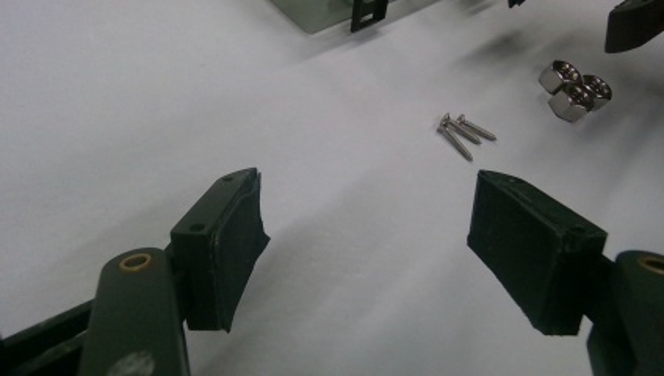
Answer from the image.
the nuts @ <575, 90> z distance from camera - 20.9 cm
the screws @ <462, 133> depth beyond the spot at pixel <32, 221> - 6.9 cm
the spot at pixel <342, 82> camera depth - 18.0 cm
